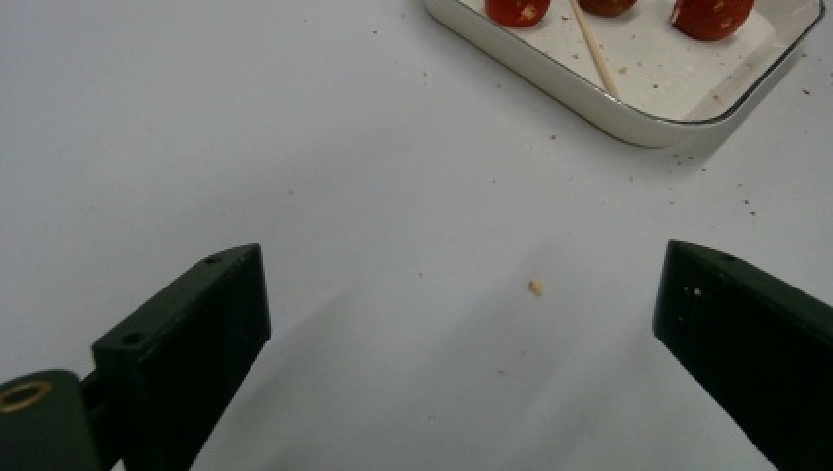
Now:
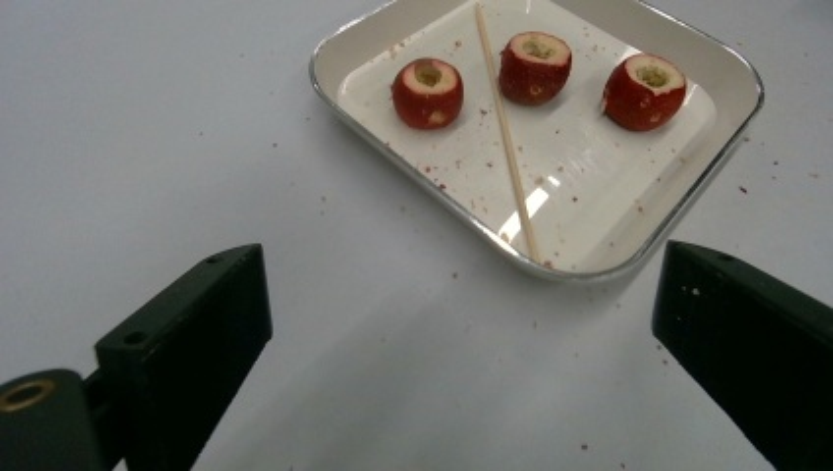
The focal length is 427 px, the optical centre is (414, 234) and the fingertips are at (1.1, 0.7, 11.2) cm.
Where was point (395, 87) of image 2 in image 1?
out of view
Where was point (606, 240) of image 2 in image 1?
[686, 115]
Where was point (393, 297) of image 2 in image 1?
[499, 150]
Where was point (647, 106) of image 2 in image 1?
[720, 10]
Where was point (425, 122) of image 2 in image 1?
[516, 17]
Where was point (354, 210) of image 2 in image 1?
[454, 85]
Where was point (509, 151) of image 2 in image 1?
[592, 47]
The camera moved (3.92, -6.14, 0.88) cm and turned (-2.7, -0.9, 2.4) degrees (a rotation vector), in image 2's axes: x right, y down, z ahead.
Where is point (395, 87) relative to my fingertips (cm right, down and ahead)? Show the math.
Same point in image 1: out of view, so can't triangulate
Depth by eye ≈ 16.8 cm
Right of the camera = (x − centre x) × depth ÷ focal length = (395 − 414) × 16.8 ÷ 427 = -0.7 cm
Down from the camera = (y − centre y) × depth ÷ focal length = (87 − 234) × 16.8 ÷ 427 = -5.8 cm
Offset = (right, down, depth) − fingertips = (-0.7, -5.8, 16.8) − (1.1, 0.7, 11.2) = (-1.8, -6.5, 5.6) cm
Between the fingers? no
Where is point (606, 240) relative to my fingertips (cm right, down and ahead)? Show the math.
Same point in image 1: (686, 115)
Lens distortion: small
Without the rotation = (686, 115) rotated by (2.7, 0.9, -2.4) degrees = (694, 80)
Shift in y = 80 − 240 = -160 px
Pixels from centre = 80 − 234 = -154 px
Depth = (focal length × move down − pixels from centre × move ahead) ÷ shift = (427 × (-6.14) − (-154) × 0.88) ÷ (-160) = (-2621.78 − (-135.52)) ÷ (-160) = -2486.26 ÷ (-160) = 15.5 cm
Right of the camera = (x − centre x) × depth ÷ focal length = (606 − 414) × 15.5 ÷ 427 = 7.0 cm
Down from the camera = (y − centre y) × depth ÷ focal length = (240 − 234) × 15.5 ÷ 427 = 0.2 cm
Offset = (right, down, depth) − fingertips = (7.0, 0.2, 15.5) − (1.1, 0.7, 11.2) = (5.9, -0.5, 4.3) cm
Between the fingers? no
